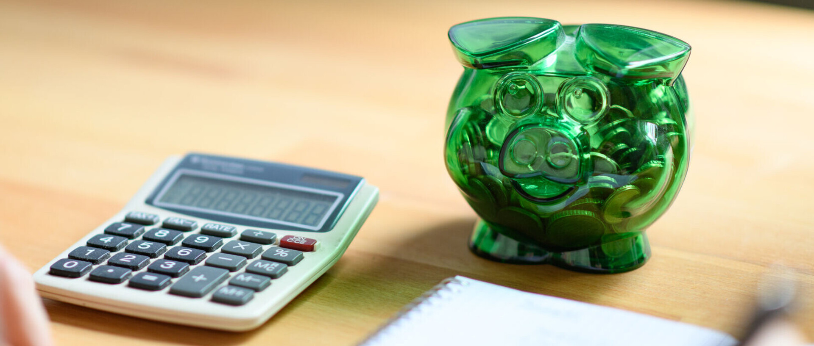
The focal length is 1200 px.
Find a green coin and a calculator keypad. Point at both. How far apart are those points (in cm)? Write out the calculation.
Green coin: at (575, 228), depth: about 44.5 cm
Calculator keypad: at (184, 257), depth: about 44.5 cm
Gap in the image plane: about 14.5 cm
Depth gap = 44.5 - 44.5 = 0.0 cm
Distance = sqrt(gap in the image plane^2 + depth gap^2) = sqrt(14.5^2 + 0.0^2) = 14.5 cm
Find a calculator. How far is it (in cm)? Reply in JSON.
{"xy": [213, 243], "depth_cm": 45.7}
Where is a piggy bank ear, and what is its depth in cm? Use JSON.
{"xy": [630, 52], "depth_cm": 41.5}
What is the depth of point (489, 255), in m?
0.48
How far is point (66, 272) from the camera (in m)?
0.44
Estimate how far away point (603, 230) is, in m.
0.45
